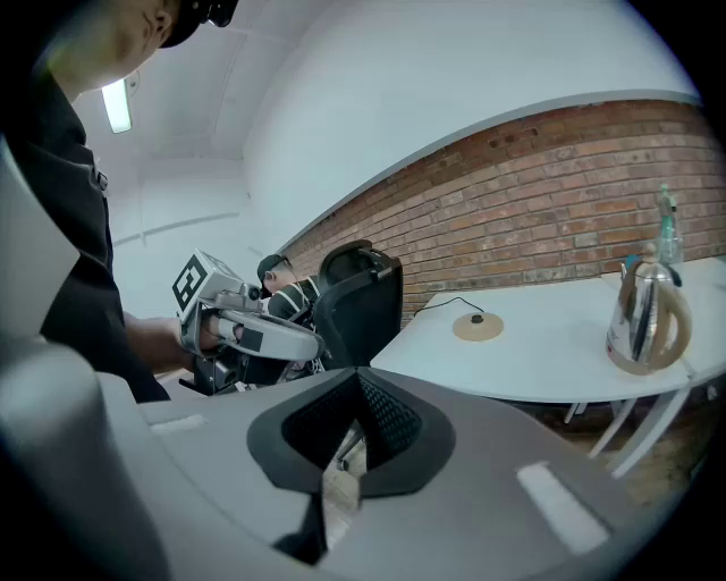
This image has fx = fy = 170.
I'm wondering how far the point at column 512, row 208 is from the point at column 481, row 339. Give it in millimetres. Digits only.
574
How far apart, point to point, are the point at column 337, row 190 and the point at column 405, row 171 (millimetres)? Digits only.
421
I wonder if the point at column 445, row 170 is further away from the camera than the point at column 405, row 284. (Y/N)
N
